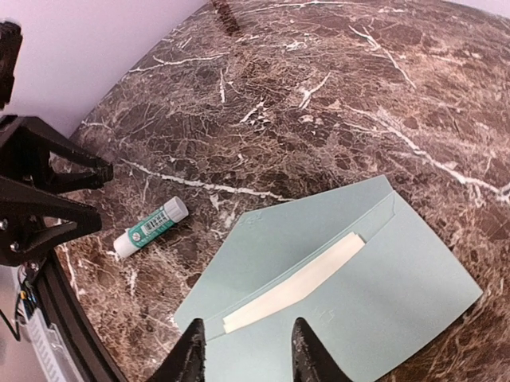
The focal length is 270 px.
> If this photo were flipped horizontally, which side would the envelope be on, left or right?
left
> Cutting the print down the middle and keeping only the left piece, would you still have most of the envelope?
no
